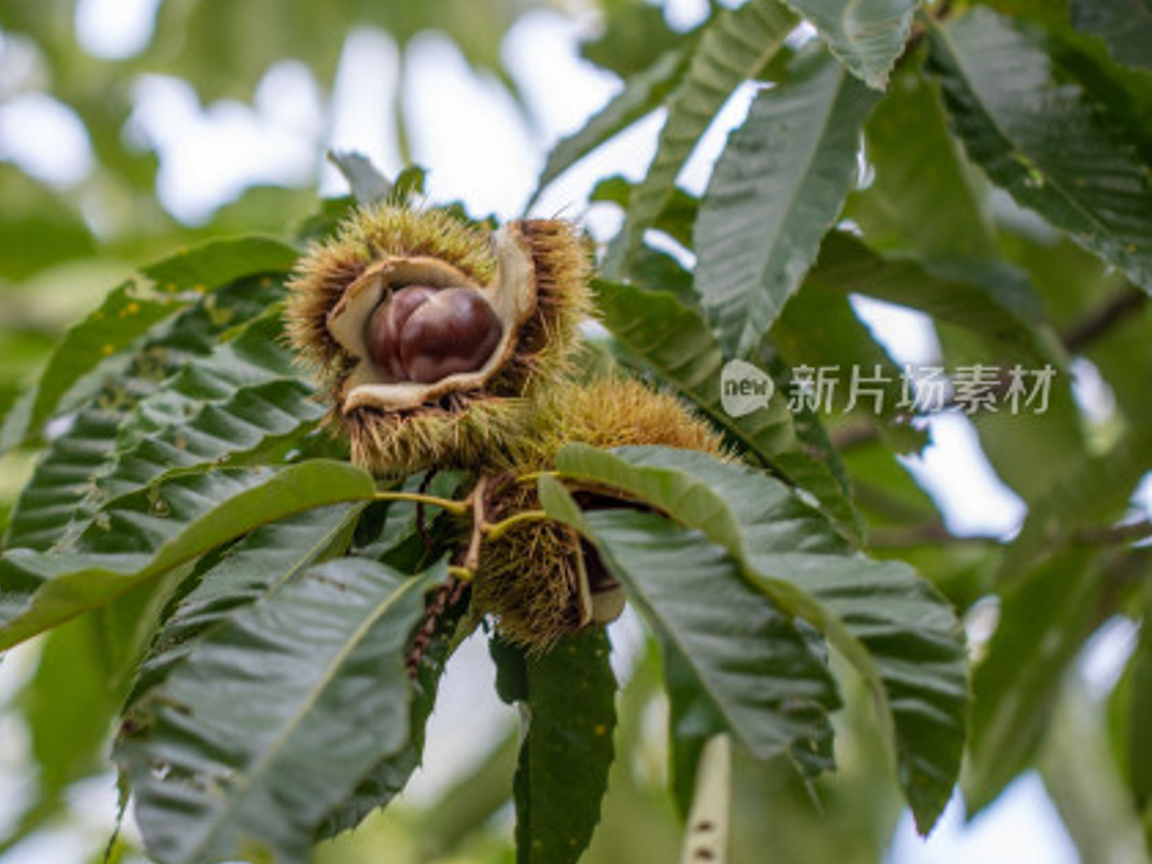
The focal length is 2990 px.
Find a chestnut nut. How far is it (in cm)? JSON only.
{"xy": [432, 333], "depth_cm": 62.5}
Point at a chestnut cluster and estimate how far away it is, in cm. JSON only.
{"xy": [478, 388], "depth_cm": 61.8}
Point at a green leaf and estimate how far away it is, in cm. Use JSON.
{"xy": [119, 560], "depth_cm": 57.3}
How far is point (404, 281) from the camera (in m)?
0.643
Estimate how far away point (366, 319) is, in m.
0.638
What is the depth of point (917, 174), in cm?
78.1
